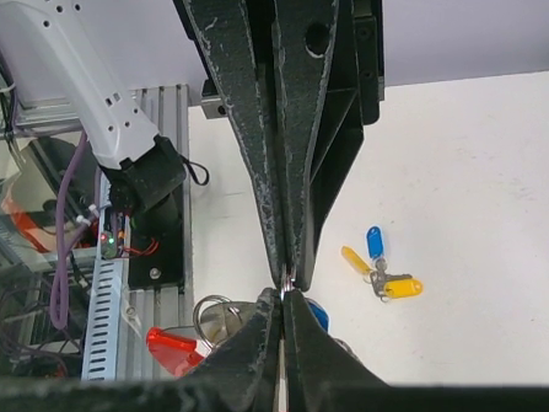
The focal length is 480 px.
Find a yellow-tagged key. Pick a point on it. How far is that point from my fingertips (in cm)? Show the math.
Where the fingertips would meet: pixel (283, 298), depth ~ 14.9 cm
Yellow-tagged key: pixel (399, 288), depth ~ 58.1 cm
Ahead = object depth - fingertip depth = 58.1 - 14.9 = 43.2 cm
Right of the fingertips ~ 13.7 cm
Down from the fingertips ~ 3.9 cm
Straight-line distance = sqrt(ahead**2 + right**2 + down**2) = sqrt(43.2**2 + 13.7**2 + 3.9**2) = 45.5 cm
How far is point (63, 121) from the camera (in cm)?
78.7
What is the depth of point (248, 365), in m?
0.087
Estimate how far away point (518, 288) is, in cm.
58.5
